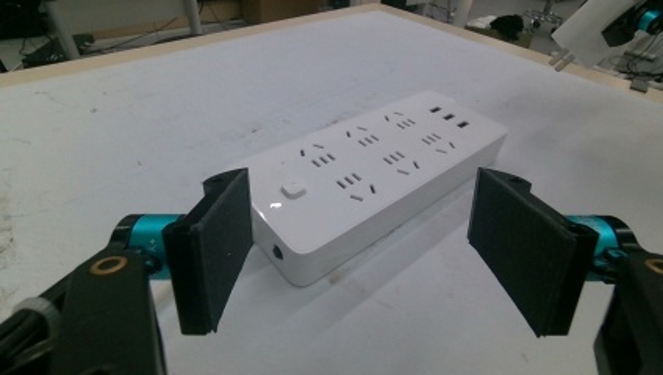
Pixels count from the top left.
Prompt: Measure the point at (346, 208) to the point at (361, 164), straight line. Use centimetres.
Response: 4.4 cm

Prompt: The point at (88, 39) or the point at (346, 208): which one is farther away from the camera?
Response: The point at (88, 39)

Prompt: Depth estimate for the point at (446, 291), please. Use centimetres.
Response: 19.5 cm

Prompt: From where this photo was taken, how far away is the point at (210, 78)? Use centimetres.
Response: 37.4 cm

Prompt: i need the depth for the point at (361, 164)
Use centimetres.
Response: 22.9 cm

